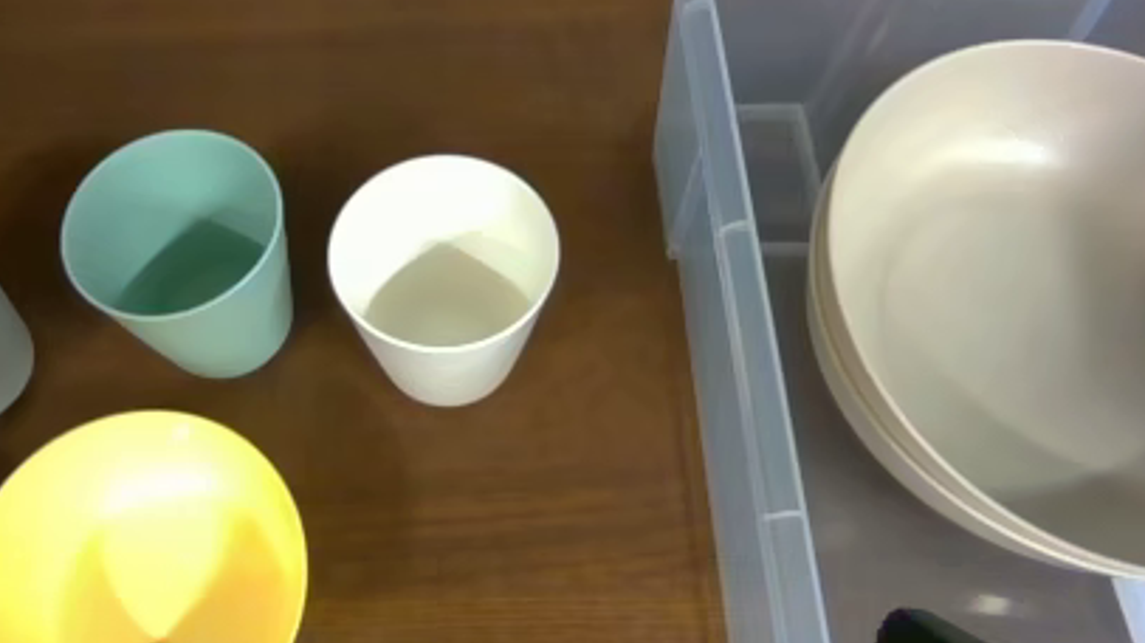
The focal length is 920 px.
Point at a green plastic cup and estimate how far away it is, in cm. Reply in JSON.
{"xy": [176, 215], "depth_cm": 36.5}
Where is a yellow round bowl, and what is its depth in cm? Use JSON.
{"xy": [133, 565], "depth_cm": 35.0}
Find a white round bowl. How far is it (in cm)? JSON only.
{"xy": [1078, 235], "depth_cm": 36.8}
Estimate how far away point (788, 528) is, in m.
0.21
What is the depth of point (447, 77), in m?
0.45
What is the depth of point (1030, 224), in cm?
37.2
